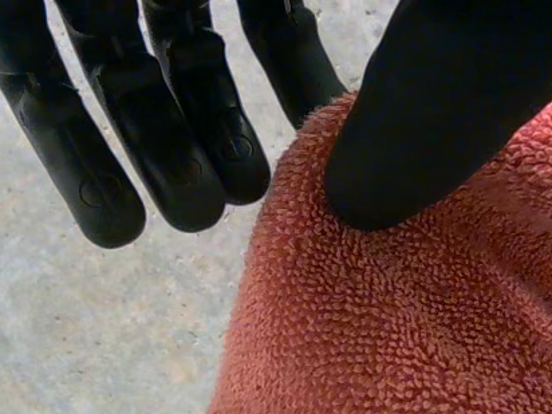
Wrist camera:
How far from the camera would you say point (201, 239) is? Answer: 59.3 centimeters
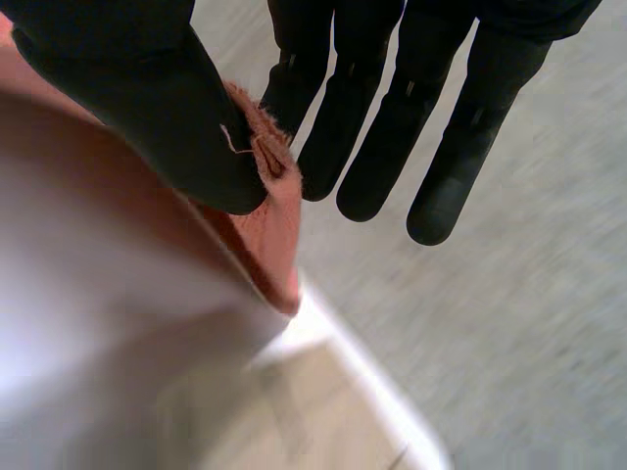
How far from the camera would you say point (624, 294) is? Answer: 46.5 centimeters
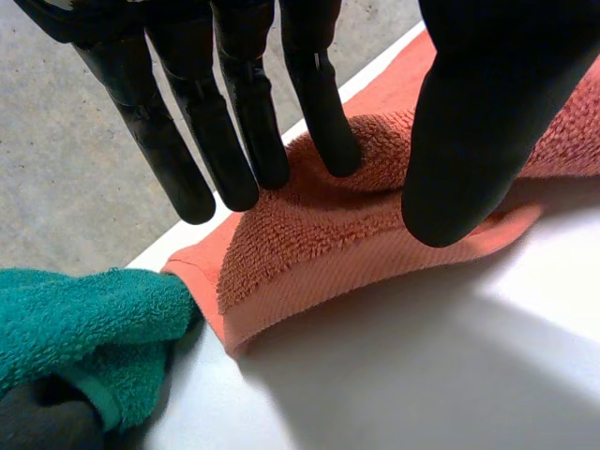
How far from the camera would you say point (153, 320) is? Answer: 19.8 centimeters
